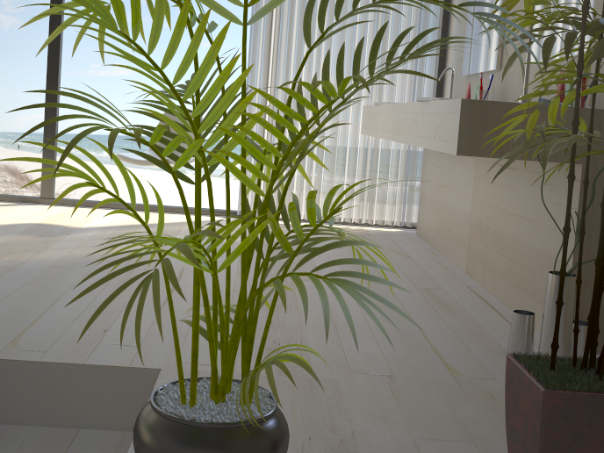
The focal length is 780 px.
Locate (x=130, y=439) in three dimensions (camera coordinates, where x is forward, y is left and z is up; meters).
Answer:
(2.03, 0.44, -0.54)

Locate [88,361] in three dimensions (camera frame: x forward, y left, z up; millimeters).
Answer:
(2074, 564, -354)

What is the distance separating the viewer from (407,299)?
3.07 metres

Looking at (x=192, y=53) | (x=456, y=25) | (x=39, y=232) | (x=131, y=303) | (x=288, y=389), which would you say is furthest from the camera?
(x=456, y=25)

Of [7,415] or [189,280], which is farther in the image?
[189,280]

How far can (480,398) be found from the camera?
2.03 m

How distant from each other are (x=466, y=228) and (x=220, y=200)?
11824 mm

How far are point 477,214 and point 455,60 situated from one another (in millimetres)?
1482

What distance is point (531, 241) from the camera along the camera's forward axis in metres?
2.85

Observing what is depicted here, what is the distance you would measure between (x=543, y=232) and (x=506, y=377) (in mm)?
1343

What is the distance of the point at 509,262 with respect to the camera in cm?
308

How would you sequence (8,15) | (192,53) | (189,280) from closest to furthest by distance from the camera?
1. (192,53)
2. (189,280)
3. (8,15)

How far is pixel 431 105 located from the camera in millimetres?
2804

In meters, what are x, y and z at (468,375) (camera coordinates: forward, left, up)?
(2.21, -0.46, -0.41)

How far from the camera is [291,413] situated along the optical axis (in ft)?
6.02

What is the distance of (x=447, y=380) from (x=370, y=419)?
0.39m

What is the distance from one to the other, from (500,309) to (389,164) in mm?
1988

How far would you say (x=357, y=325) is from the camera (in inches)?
104

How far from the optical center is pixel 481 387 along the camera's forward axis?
2116 millimetres

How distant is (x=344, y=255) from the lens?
13.0ft

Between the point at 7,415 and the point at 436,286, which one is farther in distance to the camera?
the point at 436,286

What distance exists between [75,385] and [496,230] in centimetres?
190

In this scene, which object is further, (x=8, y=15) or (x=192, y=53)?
(x=8, y=15)
